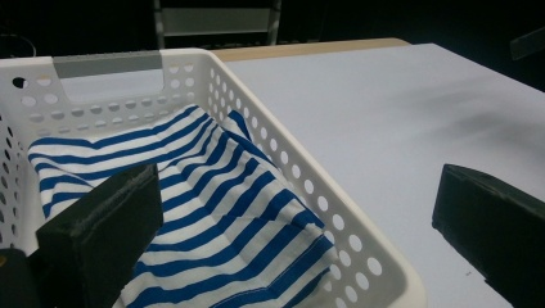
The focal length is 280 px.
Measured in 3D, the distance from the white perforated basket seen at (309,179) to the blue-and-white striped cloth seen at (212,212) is 0.077 m.
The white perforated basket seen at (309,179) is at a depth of 0.170 m.
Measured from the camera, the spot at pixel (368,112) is 0.384 m away.
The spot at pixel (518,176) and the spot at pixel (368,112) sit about 0.187 m from each other.
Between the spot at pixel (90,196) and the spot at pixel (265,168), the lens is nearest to the spot at pixel (90,196).
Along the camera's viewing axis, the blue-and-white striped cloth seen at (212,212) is 0.200 m out.
